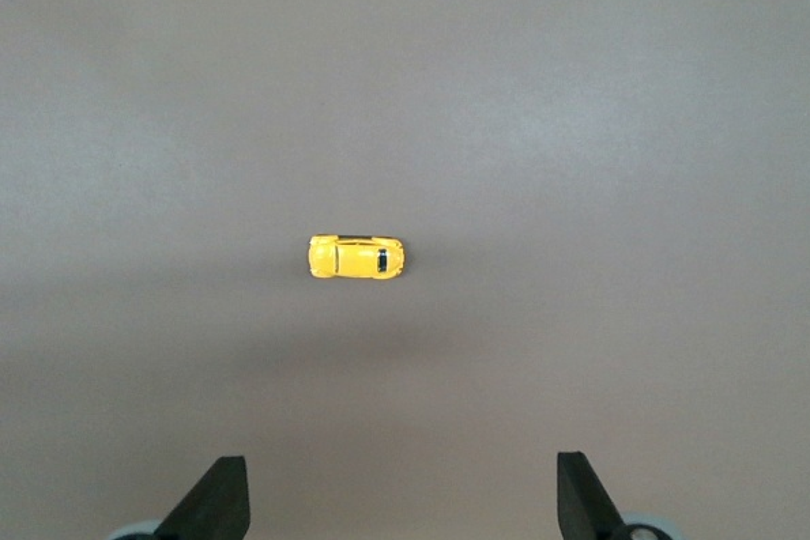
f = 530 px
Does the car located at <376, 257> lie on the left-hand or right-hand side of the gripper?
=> Easy: left.
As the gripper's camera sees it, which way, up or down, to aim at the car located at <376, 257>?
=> Up from the camera's view.
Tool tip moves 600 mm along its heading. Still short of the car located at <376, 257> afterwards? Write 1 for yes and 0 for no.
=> 0
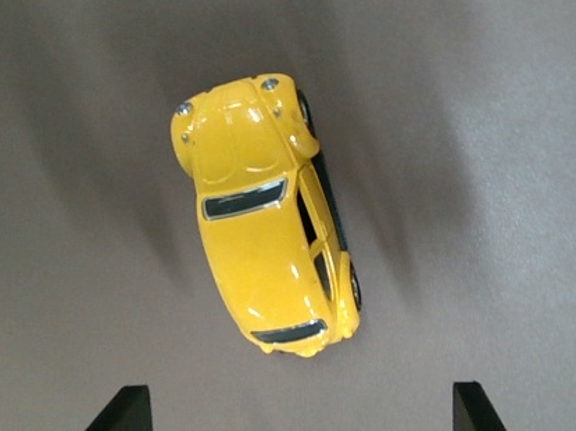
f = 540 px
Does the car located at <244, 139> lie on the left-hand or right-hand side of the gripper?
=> Easy: left.
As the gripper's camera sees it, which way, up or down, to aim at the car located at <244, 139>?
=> Up from the camera's view.
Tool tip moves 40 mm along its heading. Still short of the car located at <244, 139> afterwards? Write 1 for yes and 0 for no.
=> 0
